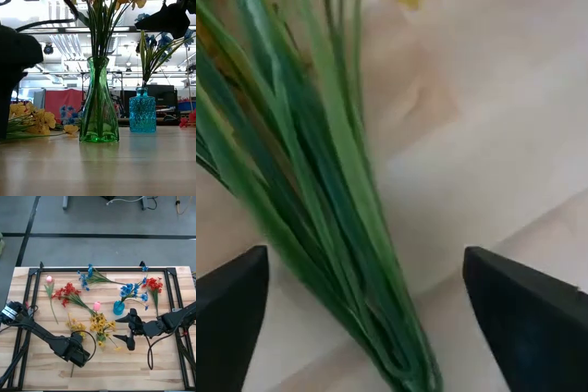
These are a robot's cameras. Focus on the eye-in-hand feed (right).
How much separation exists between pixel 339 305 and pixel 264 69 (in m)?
0.067

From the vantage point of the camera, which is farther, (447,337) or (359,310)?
(447,337)

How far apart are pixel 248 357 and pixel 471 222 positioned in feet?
0.258

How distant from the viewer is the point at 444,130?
0.378 feet

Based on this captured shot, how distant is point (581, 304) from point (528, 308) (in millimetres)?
10

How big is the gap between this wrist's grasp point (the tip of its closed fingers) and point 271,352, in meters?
0.045

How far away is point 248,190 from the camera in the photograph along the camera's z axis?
87mm

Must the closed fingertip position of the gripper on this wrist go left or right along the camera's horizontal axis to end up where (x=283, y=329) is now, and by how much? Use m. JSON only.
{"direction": "left", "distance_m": 0.028}

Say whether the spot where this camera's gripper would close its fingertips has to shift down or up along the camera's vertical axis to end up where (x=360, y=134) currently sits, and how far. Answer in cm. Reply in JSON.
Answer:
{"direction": "up", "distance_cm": 3.6}

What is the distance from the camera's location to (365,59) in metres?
0.108

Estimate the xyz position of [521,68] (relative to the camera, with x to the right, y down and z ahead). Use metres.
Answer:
(0.040, -0.040, 0.118)

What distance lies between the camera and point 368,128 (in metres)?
0.111

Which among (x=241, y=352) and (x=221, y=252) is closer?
(x=241, y=352)

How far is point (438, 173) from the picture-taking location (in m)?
0.116

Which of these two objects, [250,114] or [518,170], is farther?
[518,170]

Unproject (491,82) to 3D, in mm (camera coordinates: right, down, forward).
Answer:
(30, -36, 117)

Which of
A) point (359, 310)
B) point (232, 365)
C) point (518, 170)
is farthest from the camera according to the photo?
point (518, 170)

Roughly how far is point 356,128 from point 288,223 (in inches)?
1.25

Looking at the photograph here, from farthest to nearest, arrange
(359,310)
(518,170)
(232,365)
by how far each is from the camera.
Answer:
1. (518,170)
2. (359,310)
3. (232,365)

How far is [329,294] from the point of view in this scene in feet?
0.323

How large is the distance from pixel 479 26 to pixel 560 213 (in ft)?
0.216

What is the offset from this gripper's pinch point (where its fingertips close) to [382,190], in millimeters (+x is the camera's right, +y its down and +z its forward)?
(4, -22, 4)

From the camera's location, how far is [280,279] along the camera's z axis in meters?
0.107

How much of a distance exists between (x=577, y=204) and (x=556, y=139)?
0.023m

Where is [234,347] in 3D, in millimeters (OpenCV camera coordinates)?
(-36, 35, 75)

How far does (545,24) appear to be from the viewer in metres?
0.118

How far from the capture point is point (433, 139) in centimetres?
11.5
